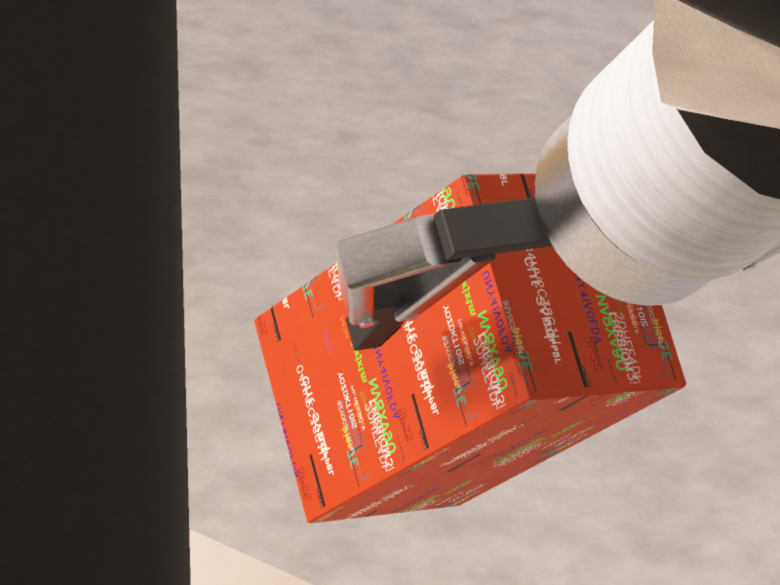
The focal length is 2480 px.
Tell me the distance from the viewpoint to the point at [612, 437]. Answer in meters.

2.261

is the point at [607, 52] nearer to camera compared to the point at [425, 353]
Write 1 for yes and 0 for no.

0

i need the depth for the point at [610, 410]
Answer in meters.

0.810

